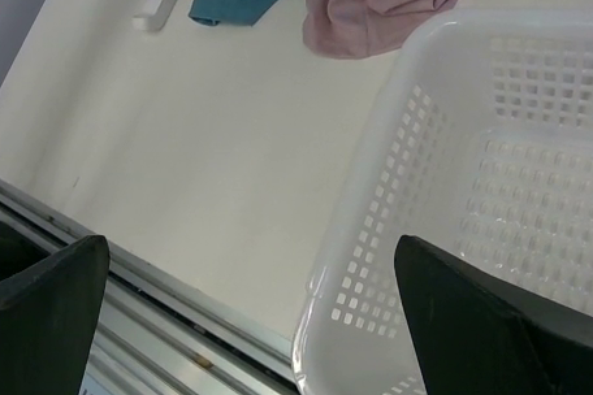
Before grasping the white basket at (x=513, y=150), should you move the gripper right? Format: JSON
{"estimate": true}

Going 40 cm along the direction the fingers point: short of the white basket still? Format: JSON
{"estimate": false}

